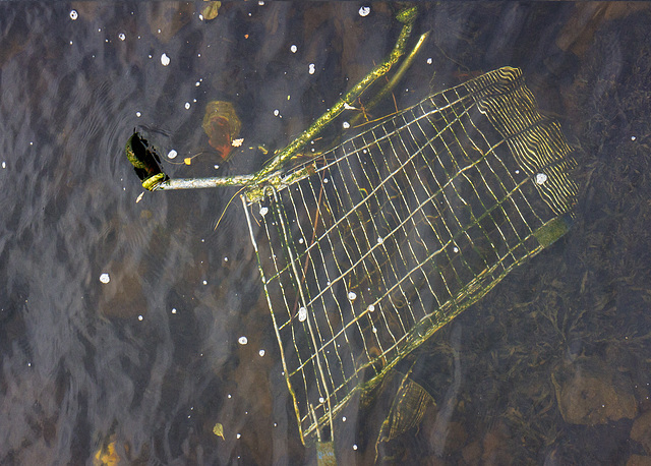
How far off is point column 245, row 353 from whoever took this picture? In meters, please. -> ~1.24 metres
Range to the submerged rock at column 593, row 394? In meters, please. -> ~1.18 metres
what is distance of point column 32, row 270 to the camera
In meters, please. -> ~1.29 metres
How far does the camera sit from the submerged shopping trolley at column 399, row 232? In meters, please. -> ~1.22 metres
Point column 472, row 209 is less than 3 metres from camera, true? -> Yes
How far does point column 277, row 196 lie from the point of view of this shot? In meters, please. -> ~1.25 metres
